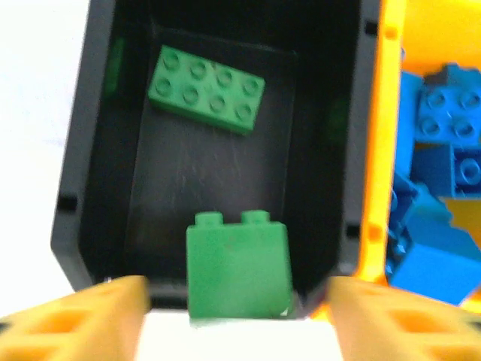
Find the left/right offset of the flat green brick at pixel 207,89 relative to the tips of the gripper. Answer in metres. No need to be exact. Number only. Use signs: + is left.
Answer:
0.02
Euclidean distance, fingertips → the black bin at pixel 91,189 (metres)? No need to be exact. Number only.
Answer:
0.07
Depth of the flat green brick at pixel 207,89 from the viewer (metres)? No need to be exact. Number only.
Answer:
0.17
